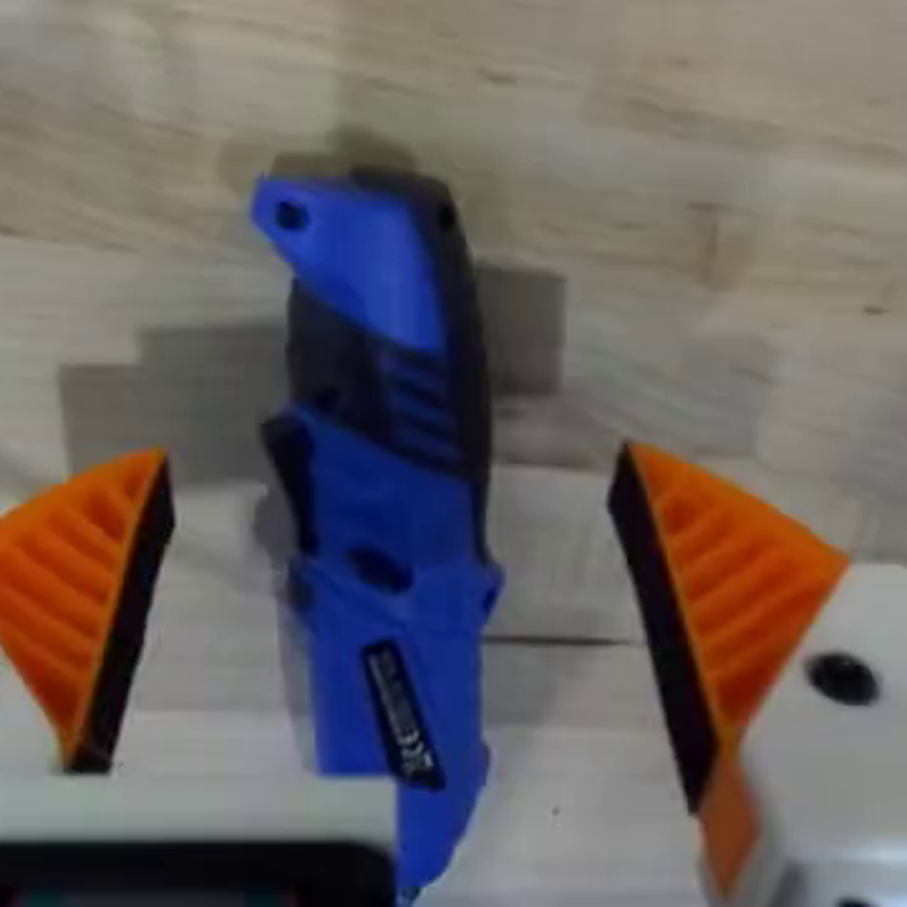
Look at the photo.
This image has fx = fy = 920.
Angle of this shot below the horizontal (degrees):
62
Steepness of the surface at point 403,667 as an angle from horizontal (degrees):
6
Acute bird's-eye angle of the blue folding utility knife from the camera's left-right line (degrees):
87
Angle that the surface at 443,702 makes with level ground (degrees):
22
